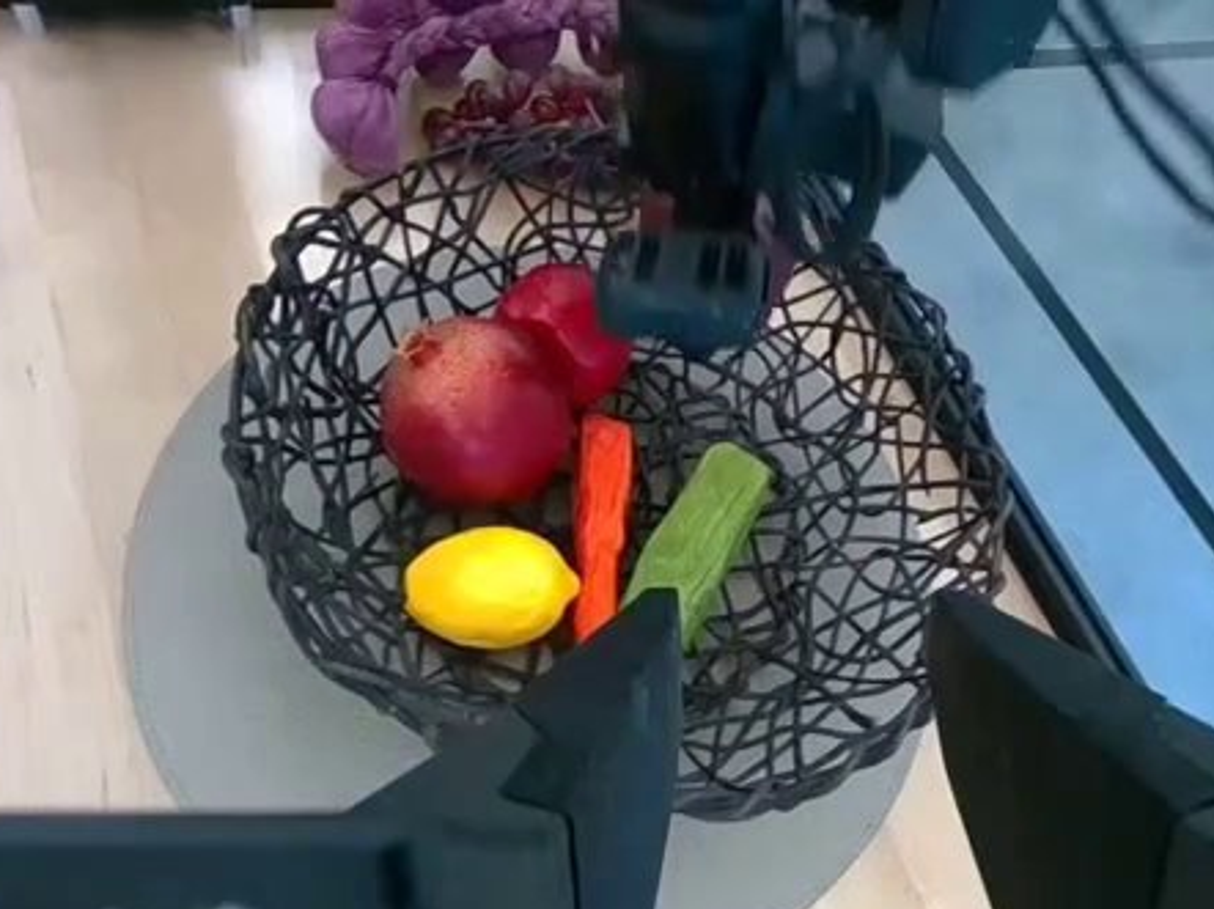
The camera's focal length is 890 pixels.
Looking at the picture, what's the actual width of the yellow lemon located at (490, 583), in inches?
about 2.8 in
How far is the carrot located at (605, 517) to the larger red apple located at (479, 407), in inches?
about 3.0 in
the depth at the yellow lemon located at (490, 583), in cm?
about 35.4 cm
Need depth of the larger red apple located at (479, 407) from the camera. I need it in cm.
about 36.4 cm
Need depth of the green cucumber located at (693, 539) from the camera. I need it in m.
about 0.395 m
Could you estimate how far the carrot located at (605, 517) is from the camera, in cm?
about 40.0 cm
